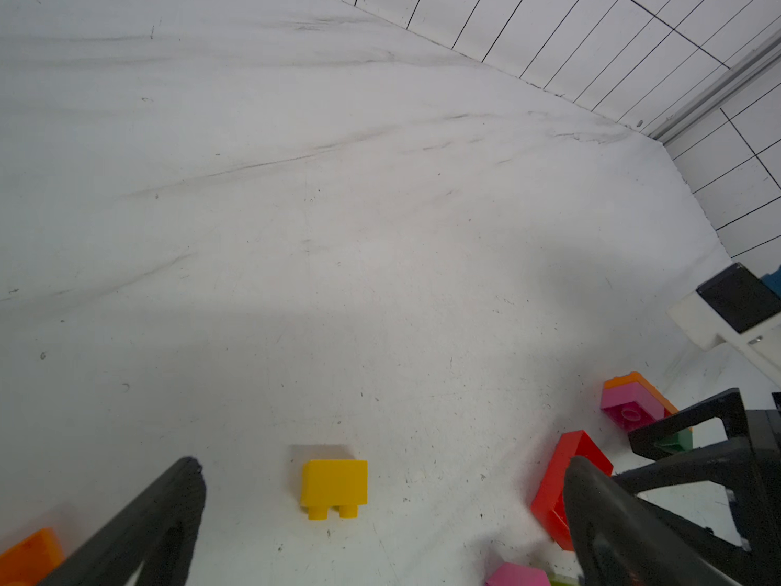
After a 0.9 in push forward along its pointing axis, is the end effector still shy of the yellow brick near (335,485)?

Yep.

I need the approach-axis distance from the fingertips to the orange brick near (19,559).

0.3 in ahead.

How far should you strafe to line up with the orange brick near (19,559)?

About 5.1 in to the left, I think.

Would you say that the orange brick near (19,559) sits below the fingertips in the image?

Yep.

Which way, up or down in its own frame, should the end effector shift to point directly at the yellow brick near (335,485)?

Move the gripper down.

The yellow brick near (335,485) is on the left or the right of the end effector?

That's left.

